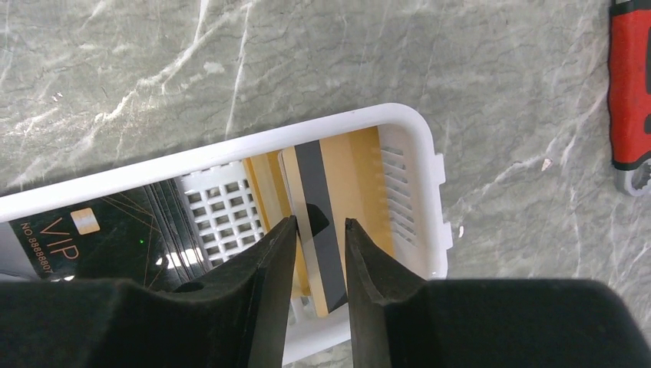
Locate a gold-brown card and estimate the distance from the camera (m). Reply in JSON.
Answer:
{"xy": [348, 192], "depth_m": 0.177}

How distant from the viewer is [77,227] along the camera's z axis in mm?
149

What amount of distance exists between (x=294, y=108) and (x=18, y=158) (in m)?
0.125

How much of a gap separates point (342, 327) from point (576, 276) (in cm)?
19.3

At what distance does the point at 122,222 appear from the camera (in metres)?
0.156

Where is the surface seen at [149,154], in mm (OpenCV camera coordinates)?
(-87, -13, 159)

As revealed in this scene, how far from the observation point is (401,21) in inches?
6.87

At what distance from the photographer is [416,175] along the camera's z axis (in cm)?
16.8

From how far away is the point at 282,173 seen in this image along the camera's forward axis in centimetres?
16.4

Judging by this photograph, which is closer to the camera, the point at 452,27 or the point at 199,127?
the point at 199,127

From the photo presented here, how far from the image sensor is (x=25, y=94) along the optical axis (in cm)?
14.1

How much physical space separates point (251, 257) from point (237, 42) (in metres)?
0.109

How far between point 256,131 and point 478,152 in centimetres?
13.5

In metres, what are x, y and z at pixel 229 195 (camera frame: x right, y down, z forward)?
(-0.052, 0.007, 0.171)

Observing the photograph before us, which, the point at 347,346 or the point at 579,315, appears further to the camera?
the point at 347,346

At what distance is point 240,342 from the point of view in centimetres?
6.2

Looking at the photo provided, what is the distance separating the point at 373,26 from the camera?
0.562 feet
